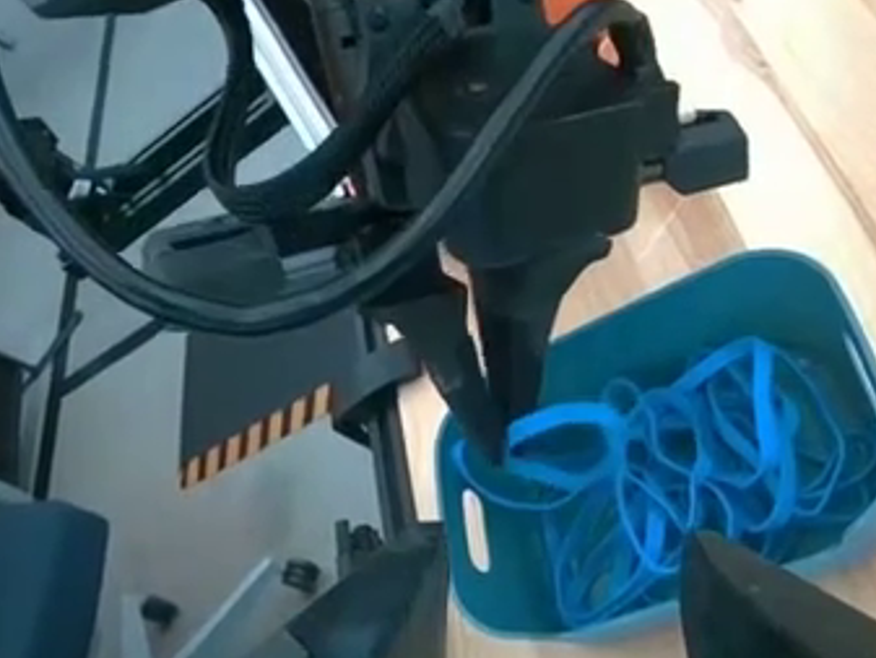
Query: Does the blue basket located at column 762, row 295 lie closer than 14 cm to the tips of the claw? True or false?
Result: false
